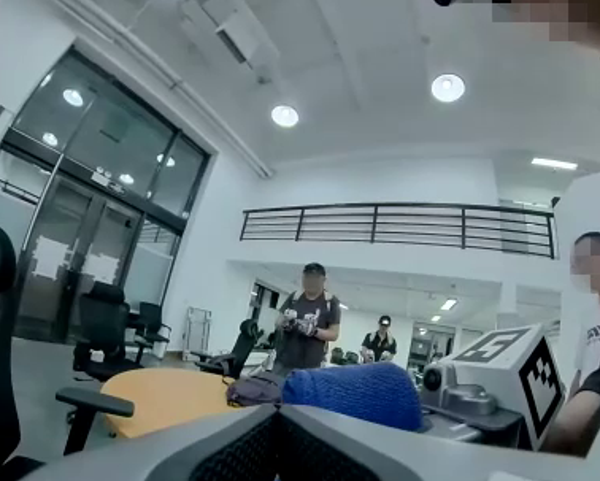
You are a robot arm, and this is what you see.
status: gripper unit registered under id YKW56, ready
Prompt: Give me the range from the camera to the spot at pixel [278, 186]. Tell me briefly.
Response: Roughly 5.74 meters.

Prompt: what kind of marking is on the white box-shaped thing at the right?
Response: it has black, blocky square patterns that look like printed markers.

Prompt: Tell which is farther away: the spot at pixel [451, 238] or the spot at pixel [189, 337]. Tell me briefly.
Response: the spot at pixel [189, 337]

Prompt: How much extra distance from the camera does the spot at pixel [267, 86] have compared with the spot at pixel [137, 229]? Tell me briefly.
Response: 0.69 meters, approximately.

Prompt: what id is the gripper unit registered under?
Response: it's YKW56

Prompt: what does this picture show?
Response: a wide, tilted view of a high-ceilinged workspace with a few people, some office chairs and a table with things around it.

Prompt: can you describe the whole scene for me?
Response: it's a big indoor space with white walls, tall glass doors on the left and a railed balcony at the back. a few people are around, with office chairs, a yellowish table and a blue rounded object nearer the camera. round lights hang from the high ceiling.

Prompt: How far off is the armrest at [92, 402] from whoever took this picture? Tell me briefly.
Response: About 0.42 meters from the camera.

